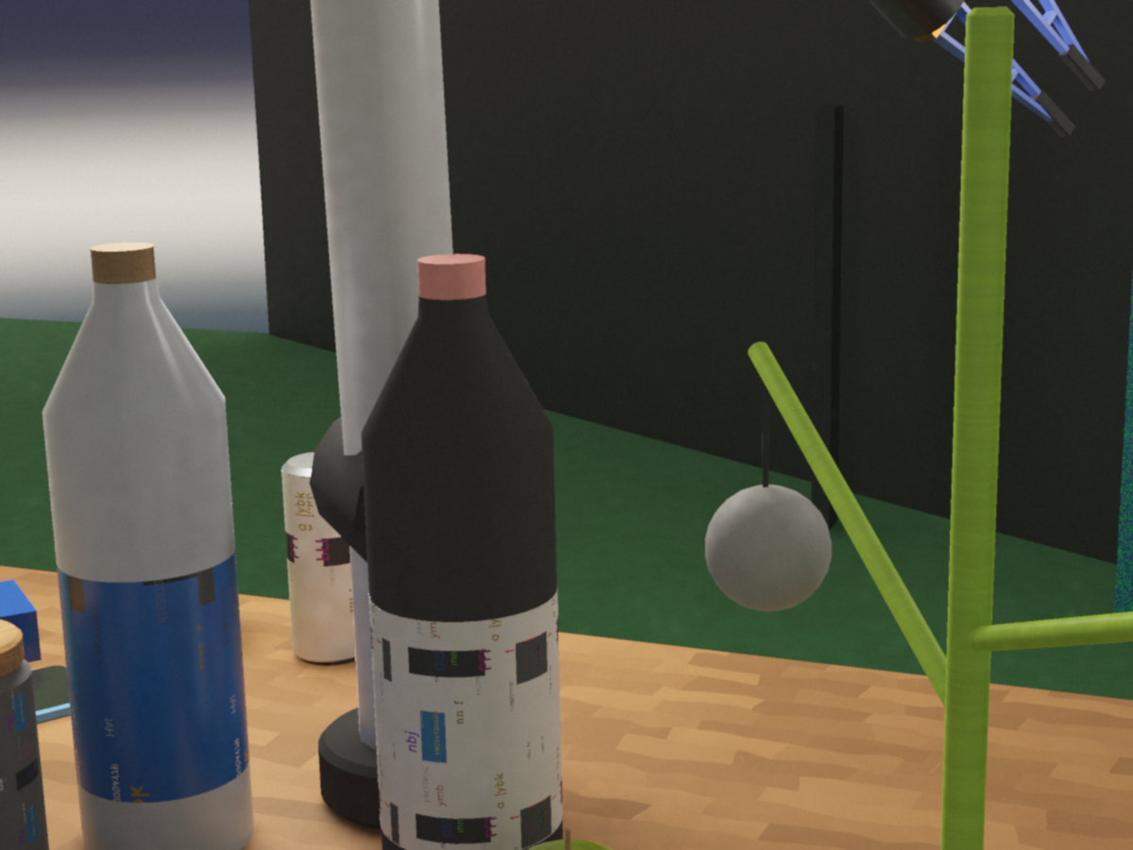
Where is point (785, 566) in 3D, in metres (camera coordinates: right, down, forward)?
(0.081, 0.052, 0.655)

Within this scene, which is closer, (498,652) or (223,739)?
(498,652)

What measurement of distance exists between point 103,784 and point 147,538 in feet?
0.43

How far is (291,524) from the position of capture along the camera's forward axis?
3.763 ft

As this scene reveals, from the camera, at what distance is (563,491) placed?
4074 millimetres

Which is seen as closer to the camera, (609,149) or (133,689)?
(133,689)

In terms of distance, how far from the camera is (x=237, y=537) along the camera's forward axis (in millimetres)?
3776

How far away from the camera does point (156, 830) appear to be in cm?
88.2

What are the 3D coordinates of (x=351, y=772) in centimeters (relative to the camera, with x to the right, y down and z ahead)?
(-11.3, 18.2, 92.9)

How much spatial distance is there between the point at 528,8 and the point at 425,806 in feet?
13.29

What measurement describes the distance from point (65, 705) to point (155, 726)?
244 millimetres

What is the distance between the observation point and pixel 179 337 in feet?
2.84

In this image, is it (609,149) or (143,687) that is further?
(609,149)

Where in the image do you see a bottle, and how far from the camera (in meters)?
[147, 574], 0.852 meters

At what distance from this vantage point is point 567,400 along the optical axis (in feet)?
15.74

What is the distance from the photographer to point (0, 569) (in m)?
1.38

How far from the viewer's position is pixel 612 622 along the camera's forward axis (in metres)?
3.21

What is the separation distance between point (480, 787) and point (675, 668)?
0.36 m
